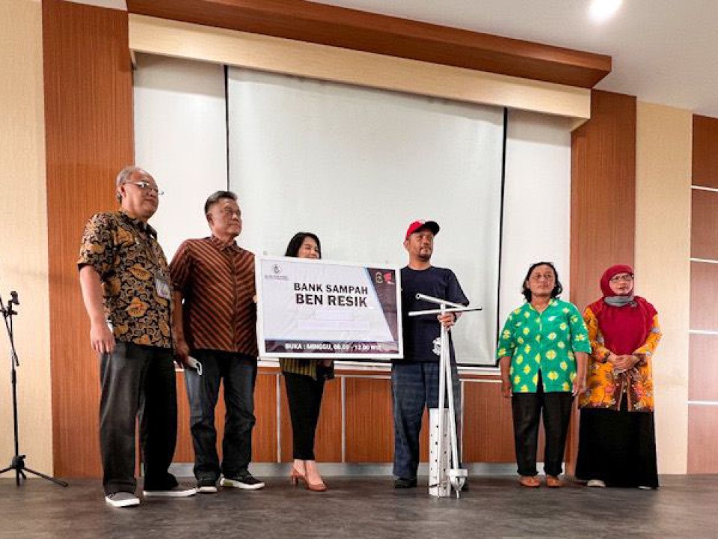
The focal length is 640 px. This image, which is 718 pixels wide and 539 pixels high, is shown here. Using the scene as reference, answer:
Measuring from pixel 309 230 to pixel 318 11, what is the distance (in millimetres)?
1364

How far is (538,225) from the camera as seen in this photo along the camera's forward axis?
4875 millimetres

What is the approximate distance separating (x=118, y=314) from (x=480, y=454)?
288 cm

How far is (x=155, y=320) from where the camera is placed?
268 cm

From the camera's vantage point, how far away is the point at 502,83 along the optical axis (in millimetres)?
4570

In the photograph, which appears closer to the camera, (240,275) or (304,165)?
(240,275)

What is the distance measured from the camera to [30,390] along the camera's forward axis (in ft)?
12.0

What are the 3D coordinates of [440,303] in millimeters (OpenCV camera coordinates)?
(384, 159, 2996)

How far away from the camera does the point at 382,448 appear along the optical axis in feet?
13.9

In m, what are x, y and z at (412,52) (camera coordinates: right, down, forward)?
(0.36, -1.46, 4.31)

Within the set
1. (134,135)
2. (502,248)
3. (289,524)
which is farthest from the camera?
(502,248)

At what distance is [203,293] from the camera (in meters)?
3.05

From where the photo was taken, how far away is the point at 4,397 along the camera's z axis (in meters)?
3.61

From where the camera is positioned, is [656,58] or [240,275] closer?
[240,275]

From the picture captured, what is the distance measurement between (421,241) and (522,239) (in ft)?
5.33

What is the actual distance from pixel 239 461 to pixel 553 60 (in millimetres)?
3327

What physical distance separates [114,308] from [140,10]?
6.92 ft

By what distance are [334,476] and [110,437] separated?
1815mm

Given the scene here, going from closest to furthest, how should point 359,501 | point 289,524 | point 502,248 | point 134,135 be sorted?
point 289,524 < point 359,501 < point 134,135 < point 502,248

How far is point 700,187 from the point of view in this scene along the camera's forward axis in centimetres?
544

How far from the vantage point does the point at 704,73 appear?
4.80 metres

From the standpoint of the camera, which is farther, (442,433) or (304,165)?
(304,165)

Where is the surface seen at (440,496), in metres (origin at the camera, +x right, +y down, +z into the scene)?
(0.39, 1.10, 3.10)
